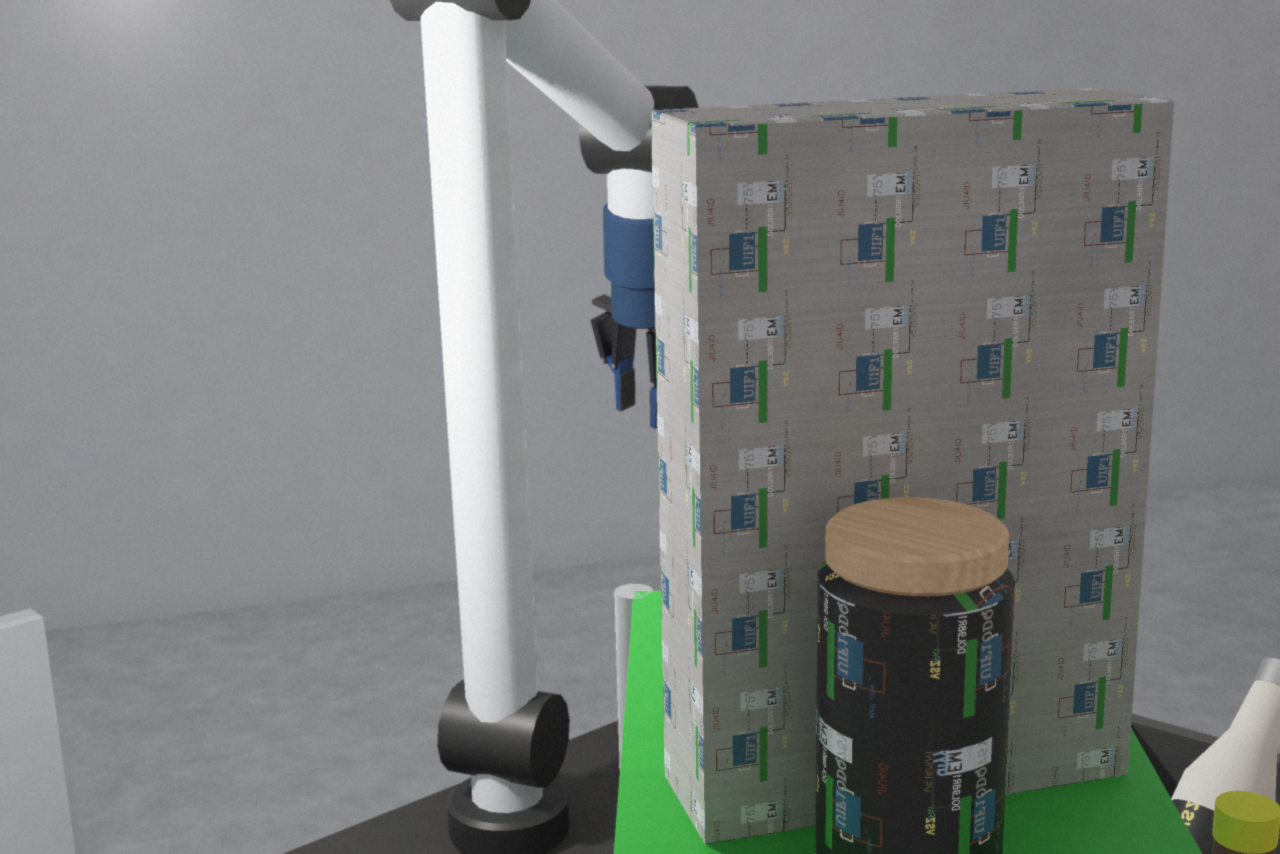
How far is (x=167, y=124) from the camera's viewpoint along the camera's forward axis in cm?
326.5

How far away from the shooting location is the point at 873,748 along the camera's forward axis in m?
0.589

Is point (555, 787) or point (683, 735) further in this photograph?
point (555, 787)

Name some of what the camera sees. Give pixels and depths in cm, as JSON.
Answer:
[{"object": "jar", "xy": [913, 679], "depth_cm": 57.6}]

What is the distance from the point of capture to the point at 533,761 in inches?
51.11

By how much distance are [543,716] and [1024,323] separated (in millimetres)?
758

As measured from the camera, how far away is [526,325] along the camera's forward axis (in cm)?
357.7

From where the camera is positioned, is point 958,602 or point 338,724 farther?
point 338,724

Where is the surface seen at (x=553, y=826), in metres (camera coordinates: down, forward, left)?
(0.323, 1.330, 0.070)

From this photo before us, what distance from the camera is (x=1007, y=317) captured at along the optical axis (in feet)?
2.082

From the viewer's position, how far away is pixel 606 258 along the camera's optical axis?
146.5 centimetres

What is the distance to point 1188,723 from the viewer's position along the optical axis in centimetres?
295.4

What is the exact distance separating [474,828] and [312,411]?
228.4cm

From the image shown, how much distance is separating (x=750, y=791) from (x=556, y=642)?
8.918 feet

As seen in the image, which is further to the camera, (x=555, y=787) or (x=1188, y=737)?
(x=555, y=787)

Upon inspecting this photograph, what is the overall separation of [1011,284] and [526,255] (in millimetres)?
2946

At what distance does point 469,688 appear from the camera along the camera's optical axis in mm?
1310

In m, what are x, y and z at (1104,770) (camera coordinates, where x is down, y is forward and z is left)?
(0.147, 0.706, -0.199)
